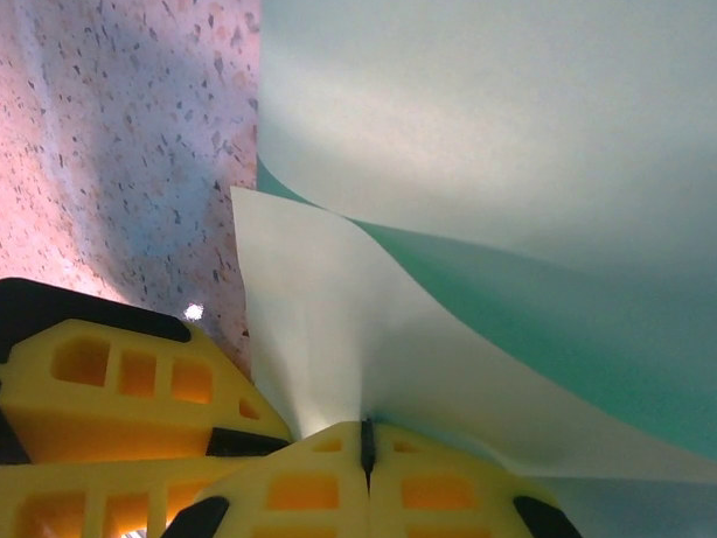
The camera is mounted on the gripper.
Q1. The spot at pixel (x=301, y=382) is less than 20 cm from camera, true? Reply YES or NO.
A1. YES

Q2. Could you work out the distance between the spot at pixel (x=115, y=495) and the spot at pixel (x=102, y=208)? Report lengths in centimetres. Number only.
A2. 8.7

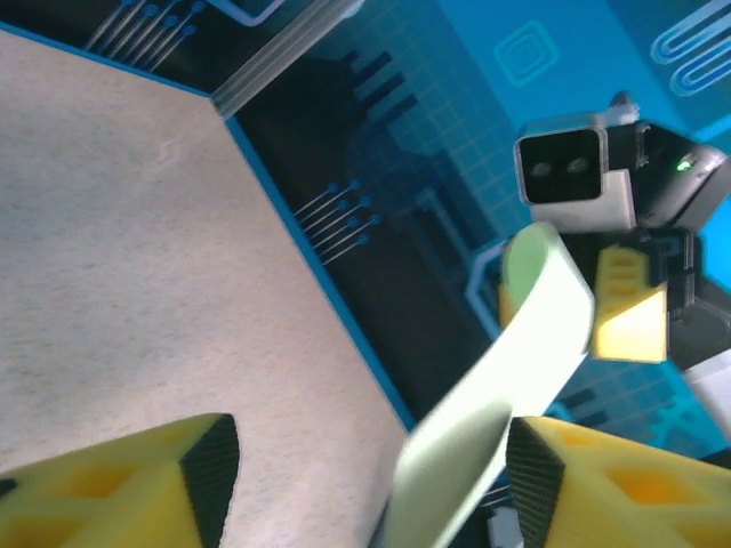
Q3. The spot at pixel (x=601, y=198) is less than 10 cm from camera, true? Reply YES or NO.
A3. NO

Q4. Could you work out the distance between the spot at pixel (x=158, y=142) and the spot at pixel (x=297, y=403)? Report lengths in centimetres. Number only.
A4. 39.7

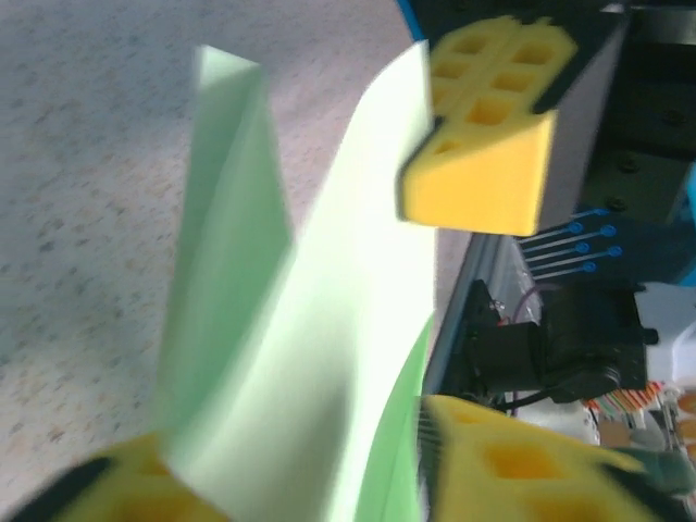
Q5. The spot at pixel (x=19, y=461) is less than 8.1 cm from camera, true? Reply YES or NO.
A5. NO

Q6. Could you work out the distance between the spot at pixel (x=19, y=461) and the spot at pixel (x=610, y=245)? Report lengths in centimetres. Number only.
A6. 69.7

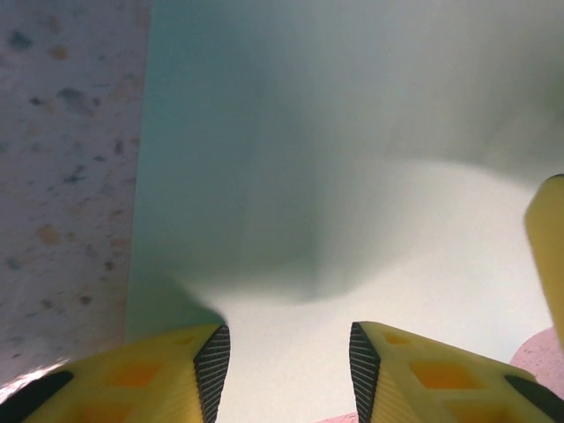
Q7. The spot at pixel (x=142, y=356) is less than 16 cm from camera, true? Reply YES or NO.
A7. YES

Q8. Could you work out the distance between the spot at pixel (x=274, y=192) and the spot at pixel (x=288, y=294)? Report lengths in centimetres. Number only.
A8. 3.2

